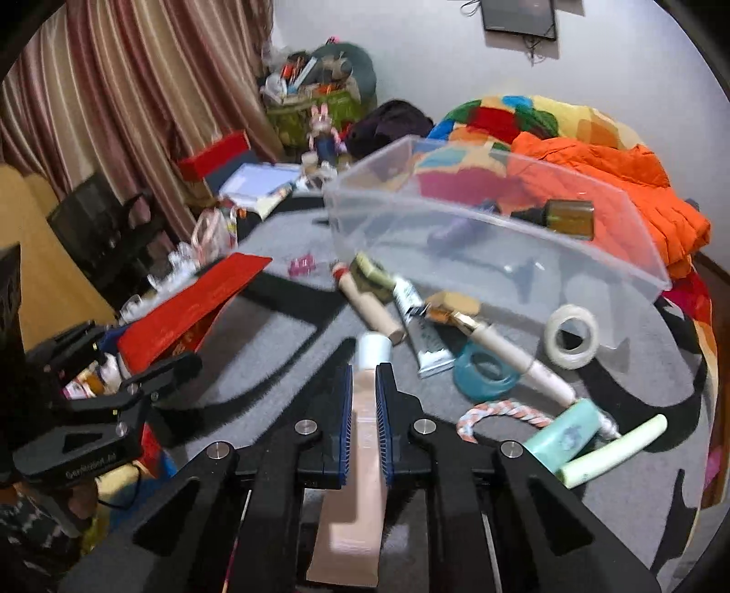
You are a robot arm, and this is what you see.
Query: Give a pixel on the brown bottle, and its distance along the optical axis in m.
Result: (566, 219), 0.207 meters
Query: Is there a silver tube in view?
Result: Yes
